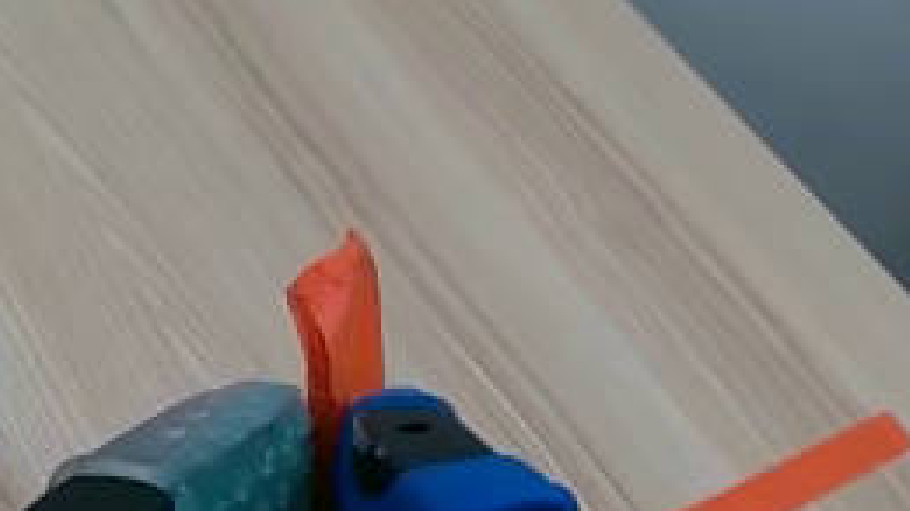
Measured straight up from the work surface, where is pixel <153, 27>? 0.0 inches
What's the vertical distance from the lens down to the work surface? 15.5 inches
